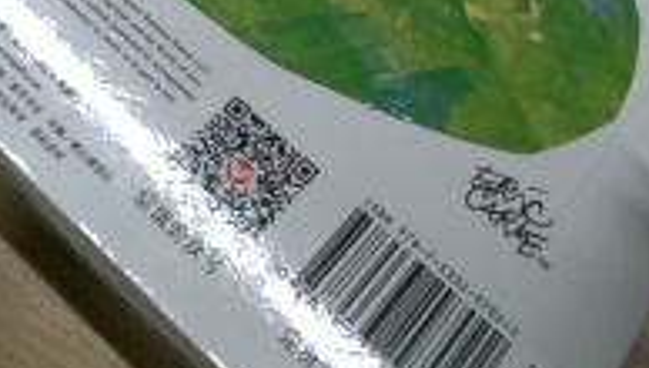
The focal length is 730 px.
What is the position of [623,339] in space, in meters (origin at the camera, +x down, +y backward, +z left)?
(0.018, -0.092, -0.035)

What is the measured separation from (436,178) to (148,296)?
0.038 metres

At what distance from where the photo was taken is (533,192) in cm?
9.4

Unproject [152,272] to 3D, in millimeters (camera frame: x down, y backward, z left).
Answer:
(11, -89, 21)

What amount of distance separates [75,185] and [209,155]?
19 mm

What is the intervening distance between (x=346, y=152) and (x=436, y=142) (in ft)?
0.039

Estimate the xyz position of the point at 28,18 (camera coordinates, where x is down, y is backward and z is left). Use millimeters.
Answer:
(-23, -95, 41)

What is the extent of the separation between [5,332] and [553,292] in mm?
70

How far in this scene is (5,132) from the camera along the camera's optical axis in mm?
90

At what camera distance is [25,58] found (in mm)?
93

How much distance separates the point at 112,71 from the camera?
0.091 m

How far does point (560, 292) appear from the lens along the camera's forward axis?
0.091 m

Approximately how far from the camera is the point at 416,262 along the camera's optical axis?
0.088 m

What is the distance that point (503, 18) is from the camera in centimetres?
10.2

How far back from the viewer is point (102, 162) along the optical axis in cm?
9.2

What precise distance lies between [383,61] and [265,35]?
16mm

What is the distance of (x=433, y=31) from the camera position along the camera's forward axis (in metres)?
0.098
